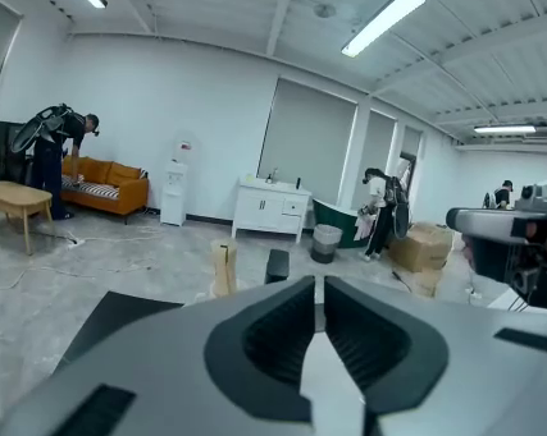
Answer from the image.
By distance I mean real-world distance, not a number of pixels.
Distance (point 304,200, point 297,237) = 58 cm
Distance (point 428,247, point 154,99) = 458 cm
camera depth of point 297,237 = 290 cm
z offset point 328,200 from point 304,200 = 70 cm
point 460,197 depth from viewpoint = 335 cm
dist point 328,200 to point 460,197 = 351 cm
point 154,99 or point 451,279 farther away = point 154,99
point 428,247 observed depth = 217 cm
